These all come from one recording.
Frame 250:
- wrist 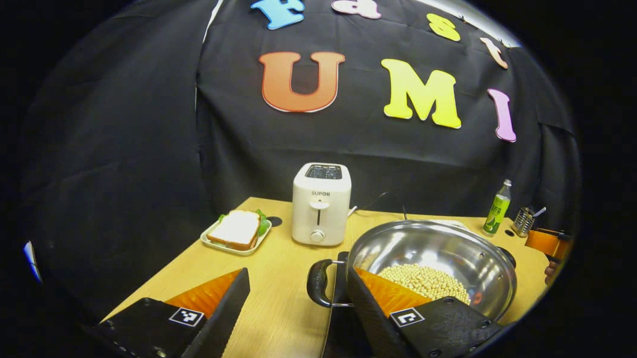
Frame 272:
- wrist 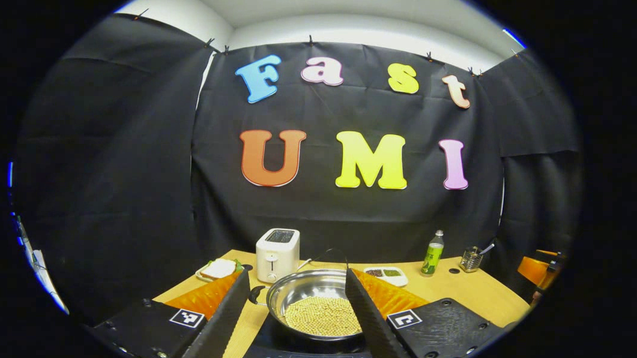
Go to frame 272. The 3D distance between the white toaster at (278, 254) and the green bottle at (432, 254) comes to 53.3 centimeters.
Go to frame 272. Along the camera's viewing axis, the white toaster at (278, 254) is 51.7 centimeters out.
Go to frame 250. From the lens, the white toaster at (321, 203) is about 36.5 centimeters away.
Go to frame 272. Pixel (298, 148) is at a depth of 87.6 centimeters.
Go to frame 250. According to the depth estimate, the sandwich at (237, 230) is 37.4 centimeters from the camera.
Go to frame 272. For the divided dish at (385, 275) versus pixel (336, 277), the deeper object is the divided dish at (385, 275).
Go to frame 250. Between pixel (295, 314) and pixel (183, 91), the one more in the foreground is pixel (295, 314).
